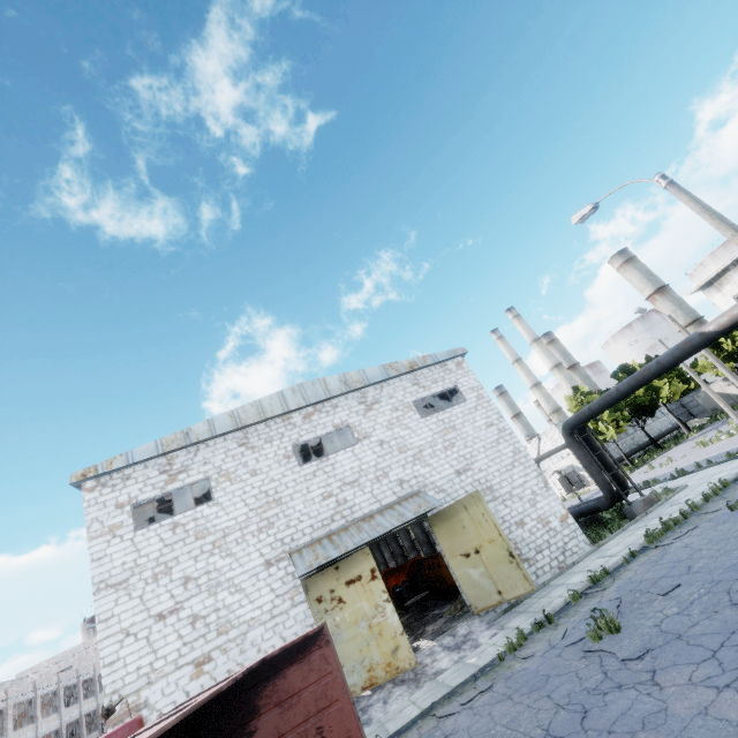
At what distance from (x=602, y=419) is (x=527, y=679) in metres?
39.7

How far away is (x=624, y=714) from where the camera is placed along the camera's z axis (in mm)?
5941

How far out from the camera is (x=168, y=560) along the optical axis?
44.2ft

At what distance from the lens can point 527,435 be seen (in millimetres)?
40719

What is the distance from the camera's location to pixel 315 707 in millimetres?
6789

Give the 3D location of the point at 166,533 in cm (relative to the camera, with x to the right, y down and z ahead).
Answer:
(-764, 621, 1394)

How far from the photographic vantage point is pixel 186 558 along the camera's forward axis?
536 inches

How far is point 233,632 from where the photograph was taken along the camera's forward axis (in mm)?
12703

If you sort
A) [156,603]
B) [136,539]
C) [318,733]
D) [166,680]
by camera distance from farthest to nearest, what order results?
[136,539]
[156,603]
[166,680]
[318,733]

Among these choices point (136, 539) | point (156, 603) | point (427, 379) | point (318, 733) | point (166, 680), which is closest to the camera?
point (318, 733)

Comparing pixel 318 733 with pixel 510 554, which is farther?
pixel 510 554

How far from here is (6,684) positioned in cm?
3972

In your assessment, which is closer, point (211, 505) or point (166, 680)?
point (166, 680)

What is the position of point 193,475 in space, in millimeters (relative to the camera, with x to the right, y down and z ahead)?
(-7242, 4392, 15195)

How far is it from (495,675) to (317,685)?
5.39 metres

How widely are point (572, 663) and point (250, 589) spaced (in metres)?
10.4

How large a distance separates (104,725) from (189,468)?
2283 inches

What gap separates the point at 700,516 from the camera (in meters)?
13.3

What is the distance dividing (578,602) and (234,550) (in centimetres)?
1187

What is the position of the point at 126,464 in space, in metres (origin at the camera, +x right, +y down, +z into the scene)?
(-9.67, 3.79, 14.70)

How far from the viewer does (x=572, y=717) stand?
650 cm

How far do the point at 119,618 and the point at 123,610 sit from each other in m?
0.24
